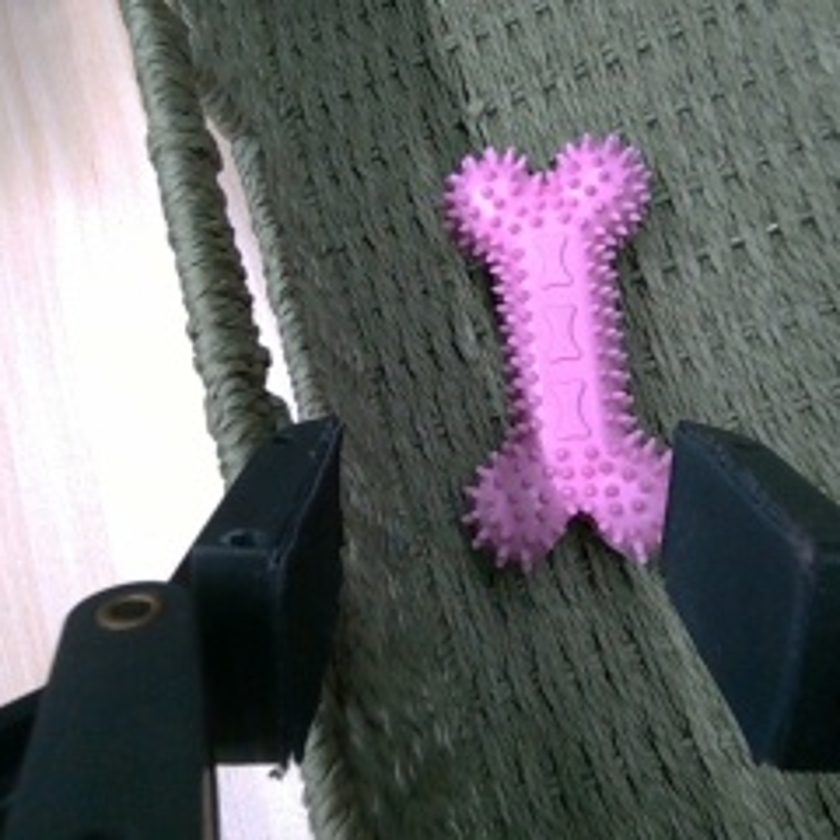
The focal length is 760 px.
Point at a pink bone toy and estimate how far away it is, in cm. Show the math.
Position in the image: (558, 351)
Opposite edges: (547, 168), (570, 521)
Size in the image = √((570 - 547)² + (521 - 168)²) = 354 px
Real size ≈ 9.6 cm
Distance = focal length · real size / size in the image = 760 · 9.6 / 354 = 20.6 cm
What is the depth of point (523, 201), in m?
0.21
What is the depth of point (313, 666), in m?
0.08
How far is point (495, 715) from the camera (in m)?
0.21
